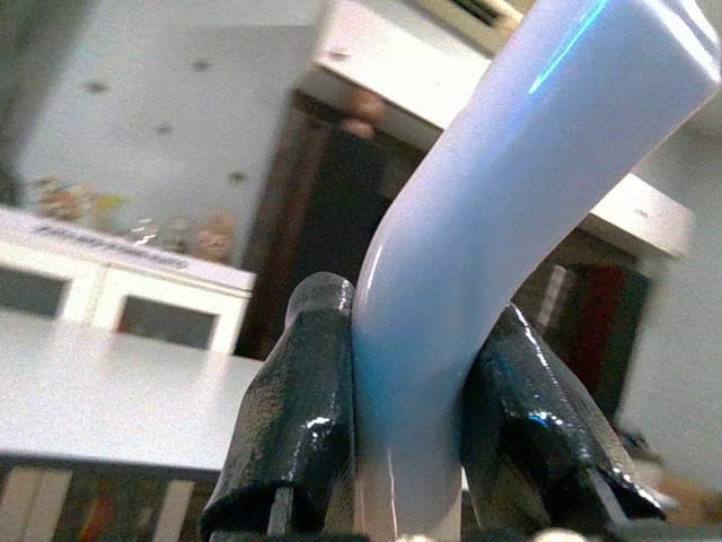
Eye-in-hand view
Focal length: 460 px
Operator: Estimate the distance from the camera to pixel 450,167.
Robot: Along the camera's viewing axis, pixel 450,167 is 0.062 m out.
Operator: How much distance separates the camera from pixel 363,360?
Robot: The distance between the camera and pixel 363,360 comes out to 0.068 m.
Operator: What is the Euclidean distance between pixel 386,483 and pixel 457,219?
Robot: From pixel 386,483 to pixel 457,219 it is 0.044 m.
